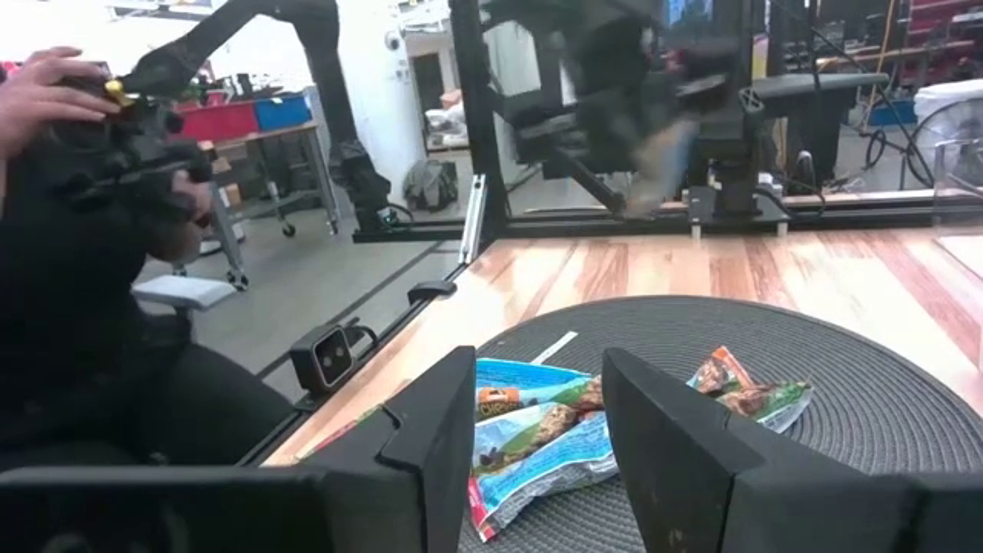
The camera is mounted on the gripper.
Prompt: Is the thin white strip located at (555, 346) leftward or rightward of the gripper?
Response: right

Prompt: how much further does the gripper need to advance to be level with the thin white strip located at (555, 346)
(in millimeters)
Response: 312mm

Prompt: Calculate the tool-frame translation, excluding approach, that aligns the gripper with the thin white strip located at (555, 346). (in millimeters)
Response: 47mm to the right and 163mm down

